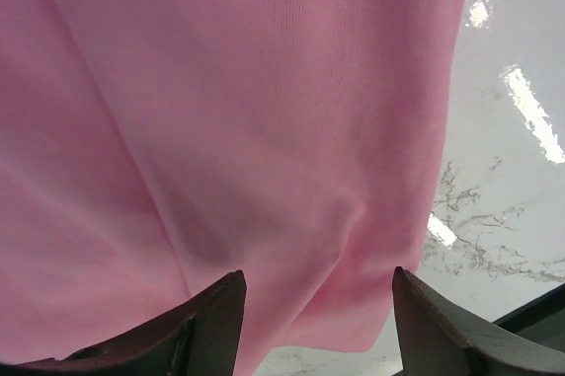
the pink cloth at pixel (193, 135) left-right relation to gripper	Left
